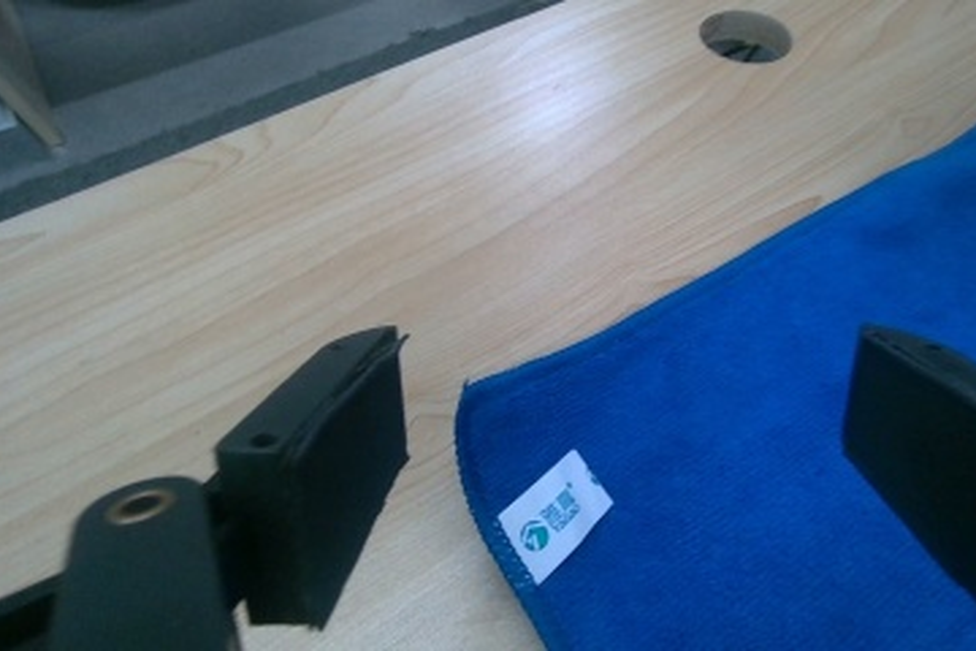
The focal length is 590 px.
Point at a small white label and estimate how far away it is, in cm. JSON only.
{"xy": [551, 516], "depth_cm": 16.3}
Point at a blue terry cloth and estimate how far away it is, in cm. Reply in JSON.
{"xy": [749, 551], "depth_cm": 17.0}
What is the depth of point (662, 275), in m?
0.227
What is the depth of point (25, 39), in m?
1.299
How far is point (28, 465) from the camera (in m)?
0.185
